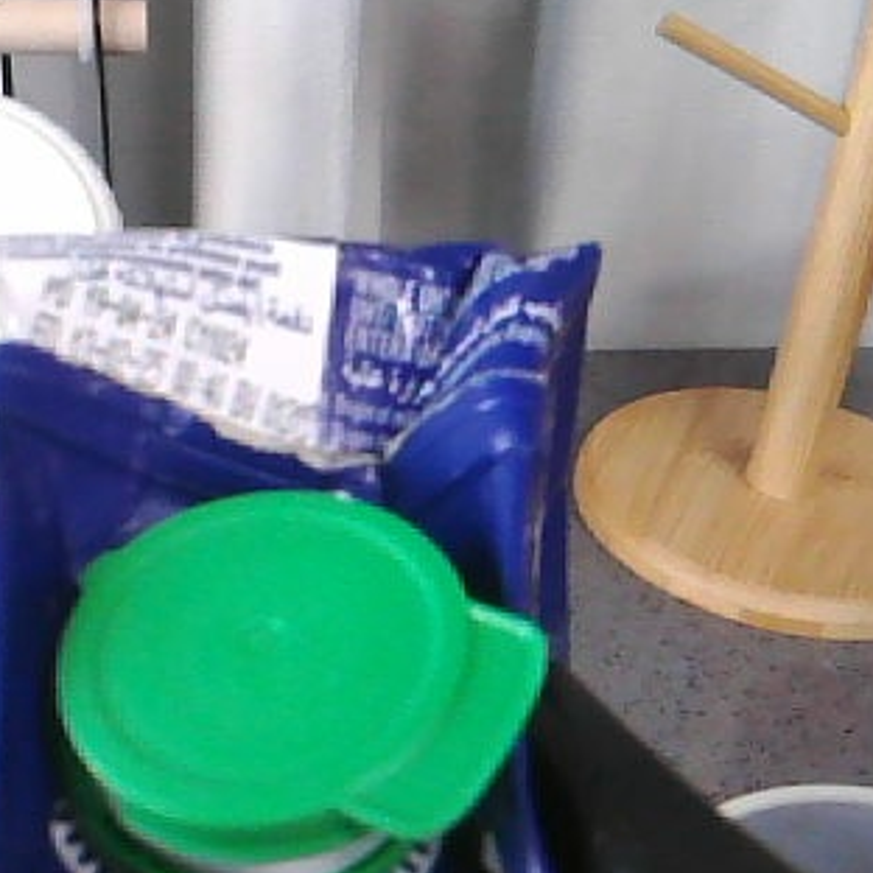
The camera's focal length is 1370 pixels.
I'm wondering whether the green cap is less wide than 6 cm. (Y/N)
Y

